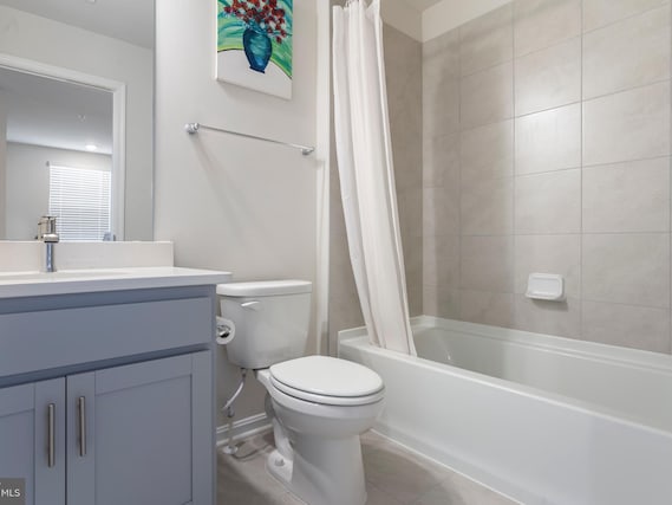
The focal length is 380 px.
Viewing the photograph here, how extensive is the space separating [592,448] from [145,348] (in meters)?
1.41

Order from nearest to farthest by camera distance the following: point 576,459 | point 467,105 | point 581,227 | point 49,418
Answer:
1. point 49,418
2. point 576,459
3. point 581,227
4. point 467,105

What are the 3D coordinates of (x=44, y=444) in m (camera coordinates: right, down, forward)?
(-0.69, 0.45, 0.88)

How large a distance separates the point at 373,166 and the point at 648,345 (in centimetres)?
147

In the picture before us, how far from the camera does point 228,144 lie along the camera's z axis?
5.99 ft

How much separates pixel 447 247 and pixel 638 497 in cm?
156

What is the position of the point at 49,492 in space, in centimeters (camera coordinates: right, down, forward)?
(-68, 57, 88)

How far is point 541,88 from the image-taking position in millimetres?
2094

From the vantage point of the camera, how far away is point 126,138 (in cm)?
157

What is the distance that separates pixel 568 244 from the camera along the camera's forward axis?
78.5 inches

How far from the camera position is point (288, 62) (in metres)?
2.02

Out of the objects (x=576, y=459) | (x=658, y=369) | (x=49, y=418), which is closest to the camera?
(x=49, y=418)

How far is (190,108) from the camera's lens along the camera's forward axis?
1.71 meters

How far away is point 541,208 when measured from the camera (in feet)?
6.88

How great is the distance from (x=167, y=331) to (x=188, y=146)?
0.96m

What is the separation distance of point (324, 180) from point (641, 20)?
63.6 inches

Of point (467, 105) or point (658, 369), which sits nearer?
point (658, 369)

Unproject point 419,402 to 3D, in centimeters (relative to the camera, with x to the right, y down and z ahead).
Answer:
(38, 68, 175)

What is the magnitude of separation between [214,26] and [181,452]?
177cm

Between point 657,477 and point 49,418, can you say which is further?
point 657,477

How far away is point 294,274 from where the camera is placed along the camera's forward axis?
2.09 meters

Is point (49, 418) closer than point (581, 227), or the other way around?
point (49, 418)

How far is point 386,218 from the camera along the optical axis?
188 cm
